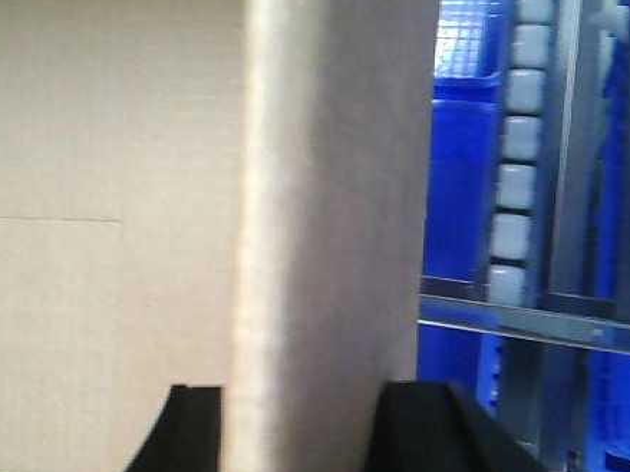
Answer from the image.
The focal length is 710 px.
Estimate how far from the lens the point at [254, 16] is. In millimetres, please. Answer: The point at [254, 16] sits about 79 millimetres away.
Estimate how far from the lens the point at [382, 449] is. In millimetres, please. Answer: The point at [382, 449] sits about 101 millimetres away.
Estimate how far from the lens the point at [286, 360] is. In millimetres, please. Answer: The point at [286, 360] sits about 78 millimetres away.
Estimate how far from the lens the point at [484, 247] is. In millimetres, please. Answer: The point at [484, 247] sits about 476 millimetres away.
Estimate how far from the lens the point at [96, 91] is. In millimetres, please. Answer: The point at [96, 91] sits about 340 millimetres away.
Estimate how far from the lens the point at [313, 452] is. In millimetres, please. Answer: The point at [313, 452] sits about 84 millimetres away.
